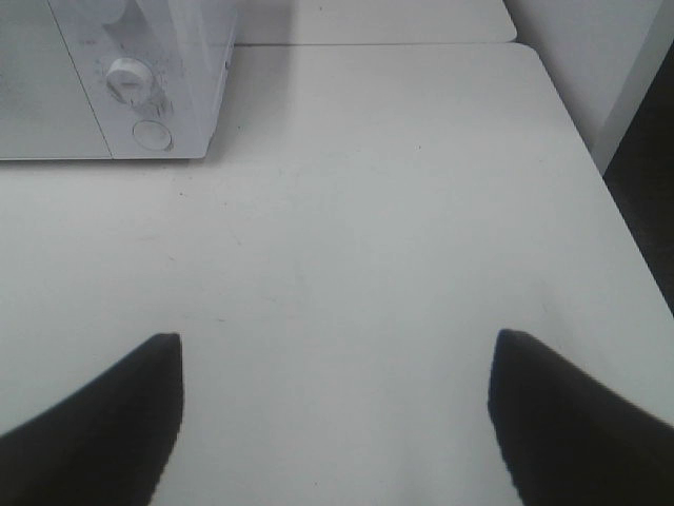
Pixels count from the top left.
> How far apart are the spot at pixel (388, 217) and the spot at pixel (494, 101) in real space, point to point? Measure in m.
0.232 meters.
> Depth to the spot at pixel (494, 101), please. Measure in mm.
621 millimeters.
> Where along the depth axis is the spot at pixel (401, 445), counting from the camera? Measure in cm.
35.5 centimeters.
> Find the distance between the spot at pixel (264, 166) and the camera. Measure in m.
0.545 meters.
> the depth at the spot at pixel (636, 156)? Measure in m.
0.595 meters.
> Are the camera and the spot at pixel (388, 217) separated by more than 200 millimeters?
Yes.
